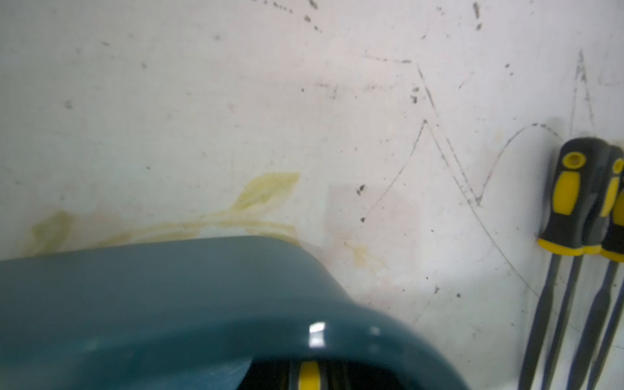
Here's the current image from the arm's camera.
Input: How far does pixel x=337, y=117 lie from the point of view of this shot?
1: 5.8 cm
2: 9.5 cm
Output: 2
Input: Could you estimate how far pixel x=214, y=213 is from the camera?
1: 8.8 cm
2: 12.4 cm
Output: 1
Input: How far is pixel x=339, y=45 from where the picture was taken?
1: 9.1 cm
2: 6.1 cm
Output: 1
